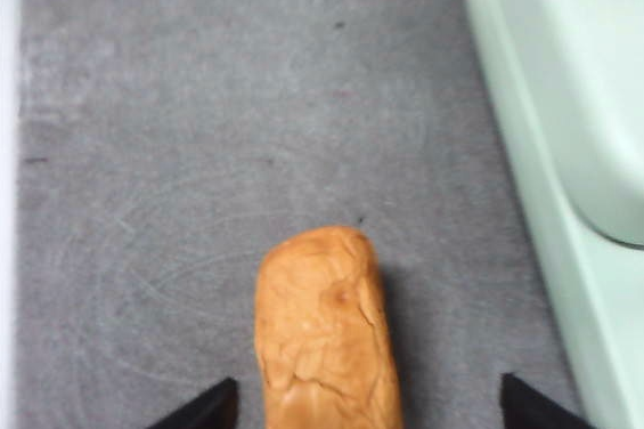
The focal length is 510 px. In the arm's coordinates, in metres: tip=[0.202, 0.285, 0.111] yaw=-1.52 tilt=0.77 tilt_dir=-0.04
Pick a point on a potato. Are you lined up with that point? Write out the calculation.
Potato: pixel (328, 357)
Spot straight below the gripper: (359, 414)
Offset right in the image ≈ -0.010 m
Offset up in the image ≈ 0.017 m
Image right, in the arm's axes = (cos(yaw), sin(yaw)) = (cos(-1.52), sin(-1.52)) = (0.051, -0.999)
Image up, in the arm's axes = (-sin(yaw), cos(yaw)) = (0.999, 0.051)
Move = offset right · image right + offset up · image up = -0.010 · (0.051, -0.999) + 0.017 · (0.999, 0.051) = (0.016, 0.011) m
Target = tip + move = (0.202, 0.285) + (0.016, 0.011) = (0.218, 0.296) m
Length of the move = √(0.016² + 0.011²) = 0.019 m
Lined up (within 0.02 m)? 0.019 < 0.02, so yes
